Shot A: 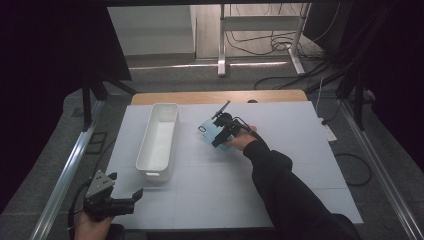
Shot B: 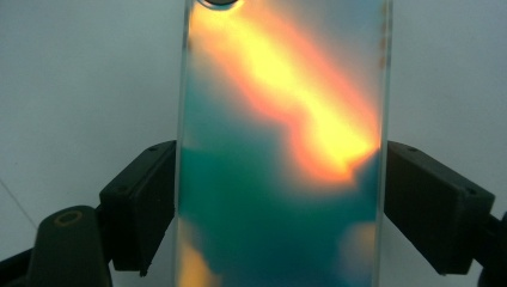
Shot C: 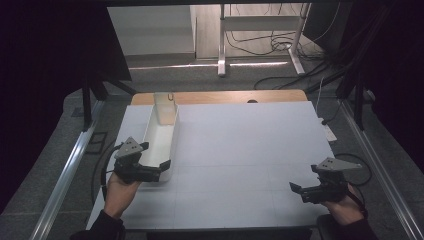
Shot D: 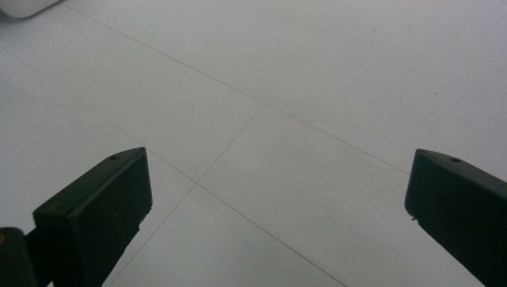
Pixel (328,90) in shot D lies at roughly 23.9 cm from the camera.
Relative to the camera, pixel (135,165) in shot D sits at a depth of 8.5 cm.
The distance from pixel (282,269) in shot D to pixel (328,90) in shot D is 15.7 cm.
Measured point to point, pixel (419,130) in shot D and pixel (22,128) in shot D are 34.9 cm apart.
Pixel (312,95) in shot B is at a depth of 8.0 cm.
